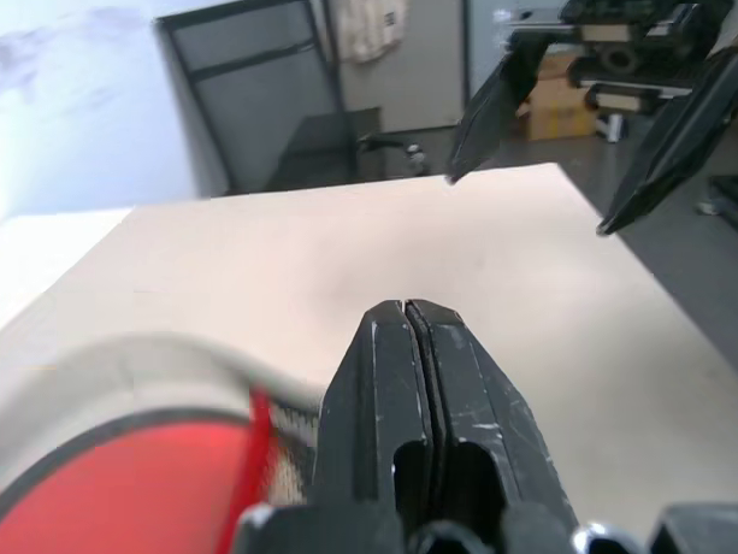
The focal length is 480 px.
the spot at pixel (186, 63) vs the spot at pixel (637, 108) farther ... spot at pixel (186, 63)
sensor-to-spot at pixel (29, 33) distance (centimeters) ... 77
farthest of the spot at pixel (713, 110) and the spot at pixel (700, 42) ... spot at pixel (700, 42)
the spot at pixel (543, 30) depth estimate (centimeters) ... 20
the spot at pixel (596, 72) camera distance (centimeters) ... 21
